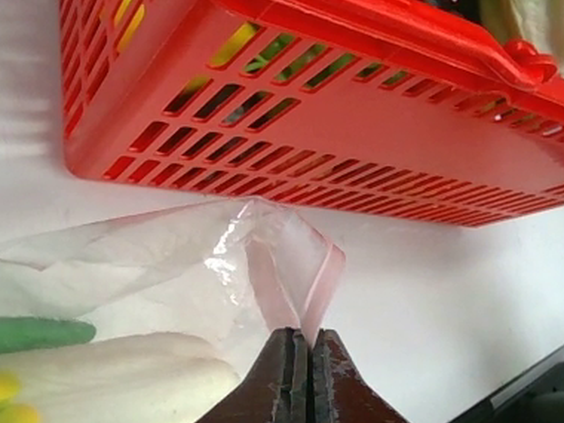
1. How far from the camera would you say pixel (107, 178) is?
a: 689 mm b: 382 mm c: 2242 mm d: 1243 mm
b
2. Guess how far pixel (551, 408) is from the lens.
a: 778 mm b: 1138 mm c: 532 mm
c
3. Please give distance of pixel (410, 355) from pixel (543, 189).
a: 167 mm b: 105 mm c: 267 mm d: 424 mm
a
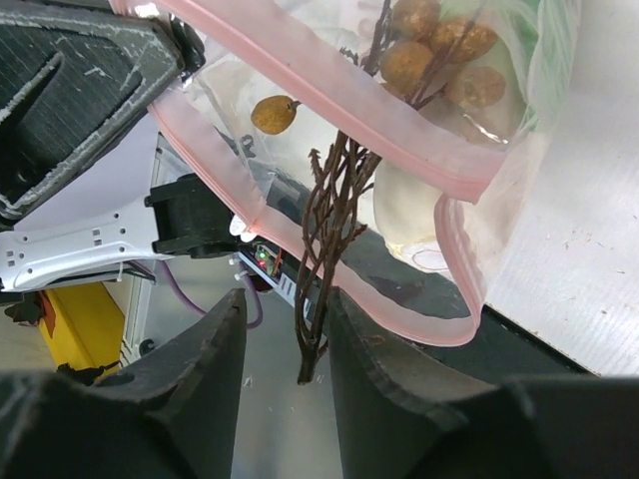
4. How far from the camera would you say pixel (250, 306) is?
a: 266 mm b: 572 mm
b
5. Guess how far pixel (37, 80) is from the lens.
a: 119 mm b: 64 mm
a
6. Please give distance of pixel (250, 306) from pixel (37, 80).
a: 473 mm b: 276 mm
a
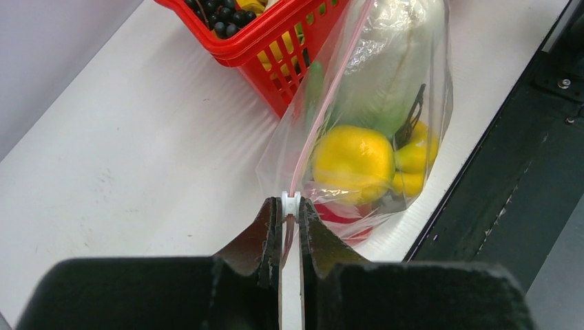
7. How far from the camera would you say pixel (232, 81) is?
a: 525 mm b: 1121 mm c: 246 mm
a
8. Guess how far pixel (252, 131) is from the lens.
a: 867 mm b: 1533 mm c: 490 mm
c
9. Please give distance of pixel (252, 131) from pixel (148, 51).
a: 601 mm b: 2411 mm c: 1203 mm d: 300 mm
d
